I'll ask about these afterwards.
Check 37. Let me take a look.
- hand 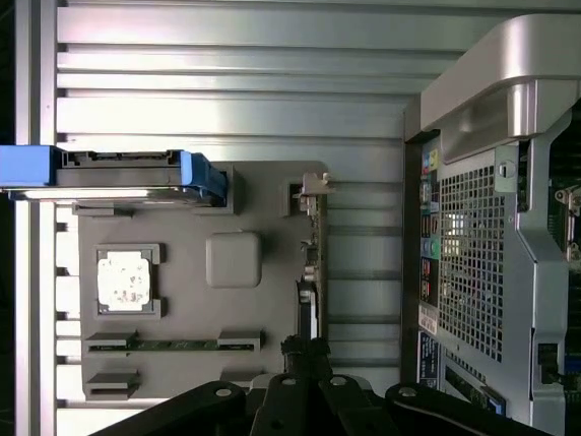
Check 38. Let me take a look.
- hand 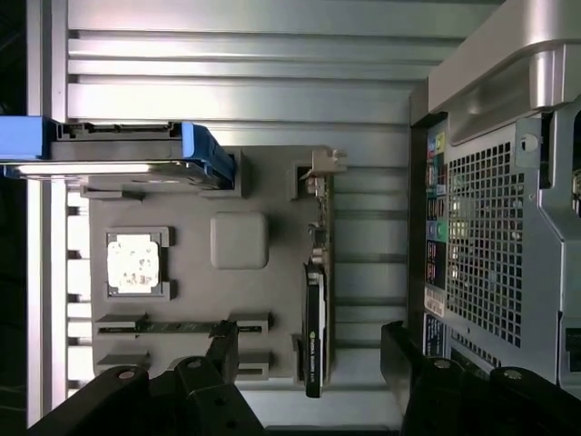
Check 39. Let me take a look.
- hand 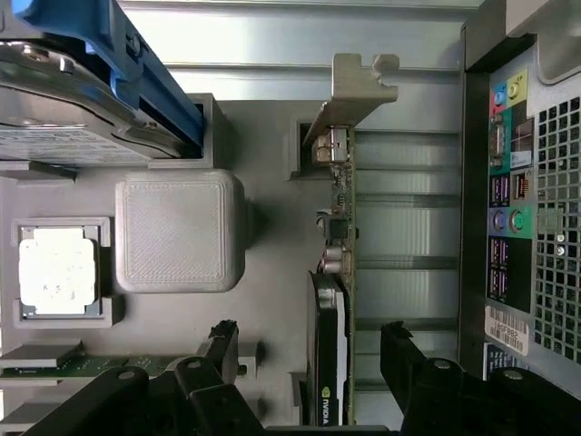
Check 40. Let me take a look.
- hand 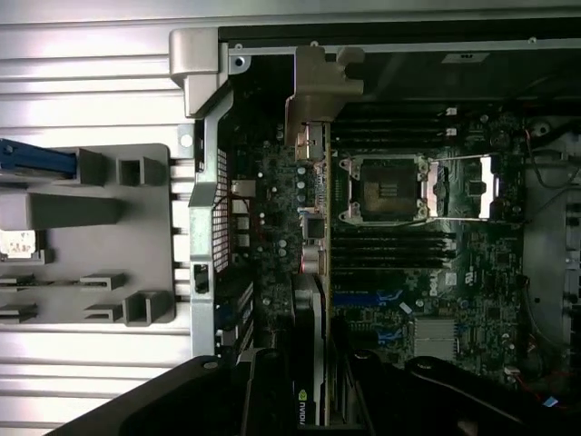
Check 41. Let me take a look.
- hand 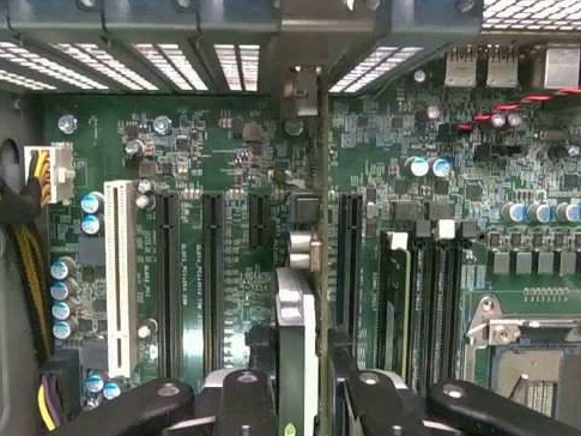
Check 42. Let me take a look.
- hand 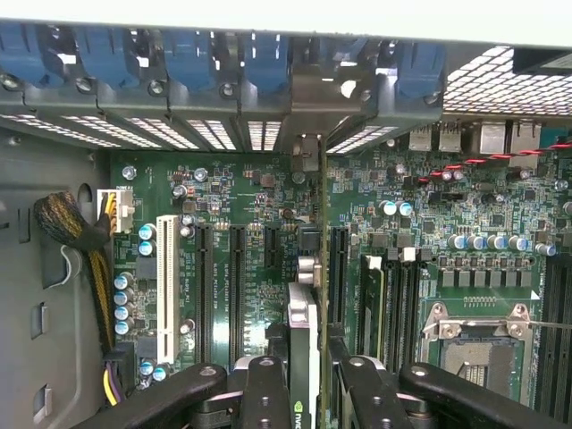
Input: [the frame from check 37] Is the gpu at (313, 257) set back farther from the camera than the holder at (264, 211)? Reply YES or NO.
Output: NO
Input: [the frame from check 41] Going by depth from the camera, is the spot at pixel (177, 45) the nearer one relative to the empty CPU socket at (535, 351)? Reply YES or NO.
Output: YES
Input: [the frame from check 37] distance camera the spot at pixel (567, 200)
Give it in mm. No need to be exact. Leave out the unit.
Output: 345
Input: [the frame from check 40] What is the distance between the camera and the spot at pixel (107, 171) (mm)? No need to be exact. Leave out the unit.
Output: 414
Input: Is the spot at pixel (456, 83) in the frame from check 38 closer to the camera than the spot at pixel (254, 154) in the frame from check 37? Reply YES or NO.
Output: YES
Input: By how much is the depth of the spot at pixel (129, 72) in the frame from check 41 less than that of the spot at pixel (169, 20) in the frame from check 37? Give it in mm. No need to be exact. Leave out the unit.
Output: 210
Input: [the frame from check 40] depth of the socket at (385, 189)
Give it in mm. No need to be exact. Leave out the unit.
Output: 380
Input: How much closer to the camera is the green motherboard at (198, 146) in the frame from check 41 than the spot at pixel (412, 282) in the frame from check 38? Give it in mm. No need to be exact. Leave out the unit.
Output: 102
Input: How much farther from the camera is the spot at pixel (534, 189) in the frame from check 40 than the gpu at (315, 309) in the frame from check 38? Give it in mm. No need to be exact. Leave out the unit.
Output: 130
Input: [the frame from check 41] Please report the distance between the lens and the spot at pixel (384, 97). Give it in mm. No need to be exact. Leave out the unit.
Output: 214
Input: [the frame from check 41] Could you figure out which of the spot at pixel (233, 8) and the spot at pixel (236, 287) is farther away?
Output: spot at pixel (236, 287)
